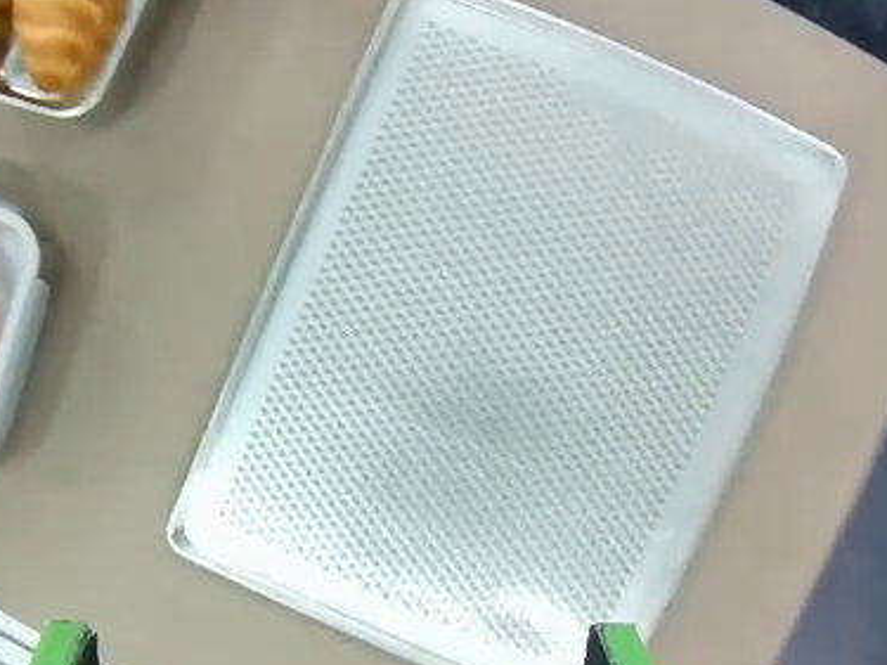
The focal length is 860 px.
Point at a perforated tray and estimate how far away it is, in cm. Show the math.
Location: (519, 334)
Opposite edges: (283, 253), (738, 448)
Span in pixels = √((738 − 283)² + (448 − 253)²) = 495 px
Actual span ≈ 31.1 cm
Distance from the camera = focal length × actual span ÷ span in pixels = 860 × 31.1 ÷ 495 = 54.0 cm
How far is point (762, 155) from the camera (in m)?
0.488
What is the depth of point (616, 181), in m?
0.502
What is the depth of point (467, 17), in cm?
50.7
